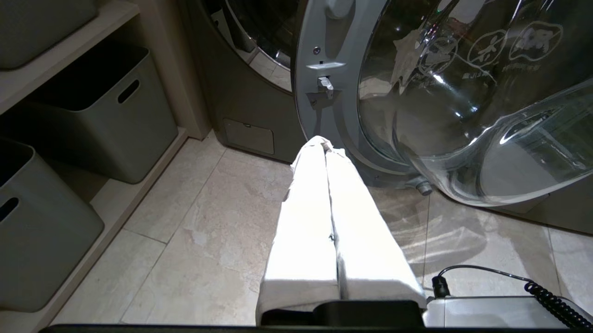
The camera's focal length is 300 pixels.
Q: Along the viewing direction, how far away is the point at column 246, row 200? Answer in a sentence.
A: Relative to the camera, the point at column 246, row 200 sits at a depth of 94.9 cm.
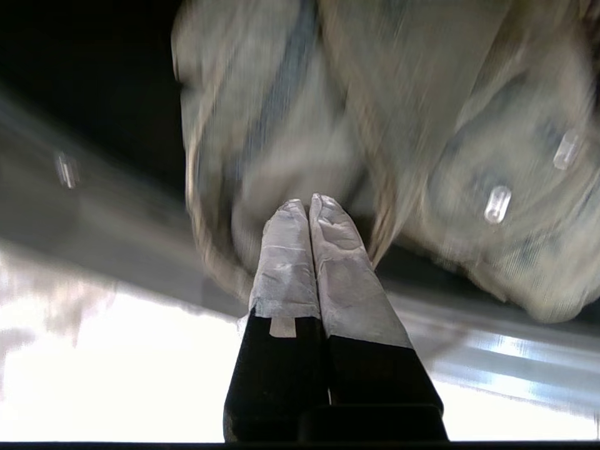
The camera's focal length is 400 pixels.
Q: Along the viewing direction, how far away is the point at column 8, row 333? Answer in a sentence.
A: Relative to the camera, the point at column 8, row 333 sits at a depth of 57.8 cm.
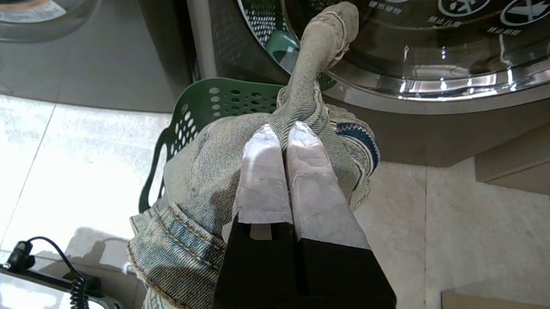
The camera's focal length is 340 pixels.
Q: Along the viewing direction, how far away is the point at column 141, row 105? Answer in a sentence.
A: Relative to the camera, the point at column 141, row 105 sits at a depth of 85.2 cm.
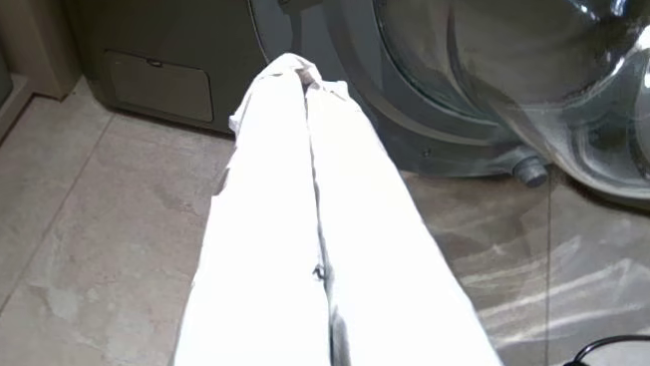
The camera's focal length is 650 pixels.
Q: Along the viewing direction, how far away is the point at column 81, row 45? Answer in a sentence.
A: Relative to the camera, the point at column 81, row 45 sits at a depth of 95.5 cm.
